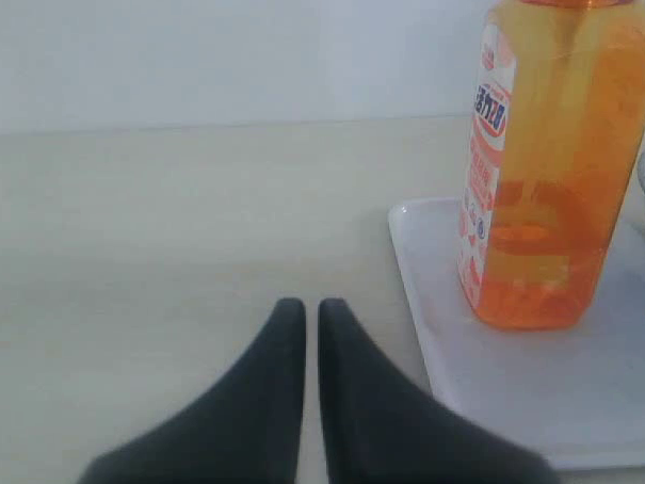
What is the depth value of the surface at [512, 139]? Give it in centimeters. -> I'd estimate 27.4 cm.
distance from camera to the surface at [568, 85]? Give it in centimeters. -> The depth is 25.1 cm.
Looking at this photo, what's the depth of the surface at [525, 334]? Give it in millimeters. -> Roughly 357 mm from the viewpoint.
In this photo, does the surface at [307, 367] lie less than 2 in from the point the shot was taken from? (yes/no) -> No.
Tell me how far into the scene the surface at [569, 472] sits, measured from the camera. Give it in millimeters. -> Around 282 mm.
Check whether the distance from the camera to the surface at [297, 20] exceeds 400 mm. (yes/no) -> Yes.
